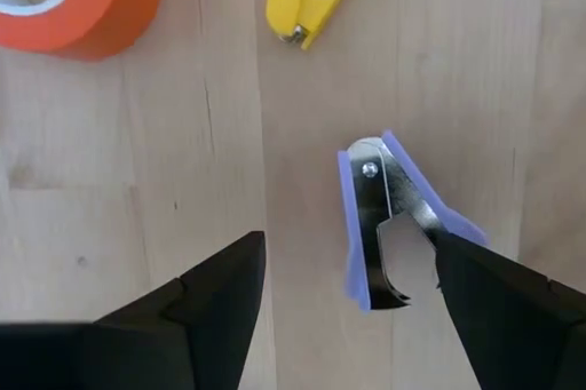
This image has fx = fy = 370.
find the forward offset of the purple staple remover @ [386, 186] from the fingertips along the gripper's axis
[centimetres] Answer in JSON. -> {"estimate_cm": 1.7}
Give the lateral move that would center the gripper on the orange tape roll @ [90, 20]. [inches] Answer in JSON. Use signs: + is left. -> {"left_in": 2.9}
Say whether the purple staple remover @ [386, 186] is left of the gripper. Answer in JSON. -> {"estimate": false}
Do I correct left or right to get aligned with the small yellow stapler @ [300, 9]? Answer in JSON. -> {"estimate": "left"}
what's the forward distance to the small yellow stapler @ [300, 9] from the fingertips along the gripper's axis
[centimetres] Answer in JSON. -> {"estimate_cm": 2.3}
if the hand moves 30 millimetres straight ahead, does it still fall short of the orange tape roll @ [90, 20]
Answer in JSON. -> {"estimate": false}
